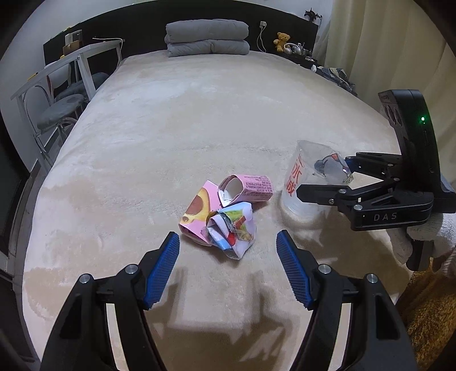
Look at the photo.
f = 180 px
In distance from the camera, the teddy bear compared with the colourful wrapper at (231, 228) is farther.
the depth move for the teddy bear to reach the pink carton at (236, 188), relative to the camera, is closer
Sliding the teddy bear over to the colourful wrapper would move it in the image in this vertical direction: down.
In this shot, the vertical image direction of the pink carton at (236, 188) with respect to the teddy bear is down.
